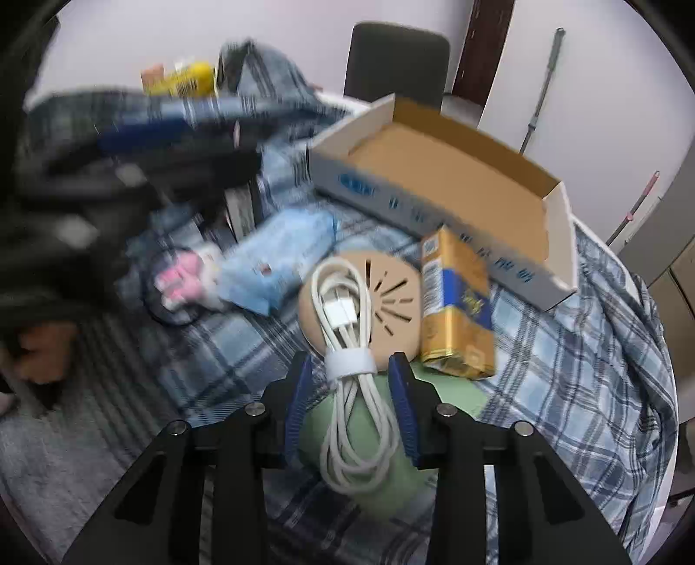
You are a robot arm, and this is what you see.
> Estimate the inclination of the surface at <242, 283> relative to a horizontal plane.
50°
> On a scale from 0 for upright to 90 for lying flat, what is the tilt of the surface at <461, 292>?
61°
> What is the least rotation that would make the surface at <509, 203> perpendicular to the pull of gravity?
4°
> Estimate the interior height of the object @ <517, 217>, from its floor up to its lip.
0.040 m
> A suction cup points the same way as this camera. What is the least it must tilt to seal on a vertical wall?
56°
